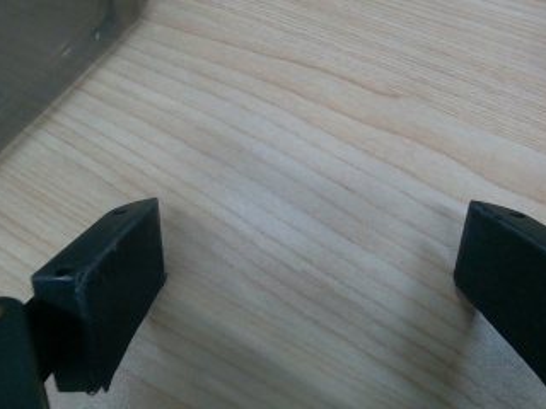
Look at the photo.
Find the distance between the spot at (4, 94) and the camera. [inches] 5.2
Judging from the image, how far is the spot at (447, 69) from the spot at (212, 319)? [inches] 4.8
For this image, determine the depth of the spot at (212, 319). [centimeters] 9.5
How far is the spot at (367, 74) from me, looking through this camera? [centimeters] 13.6
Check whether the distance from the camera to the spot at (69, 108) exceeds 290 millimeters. No
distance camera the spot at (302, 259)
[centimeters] 10.3
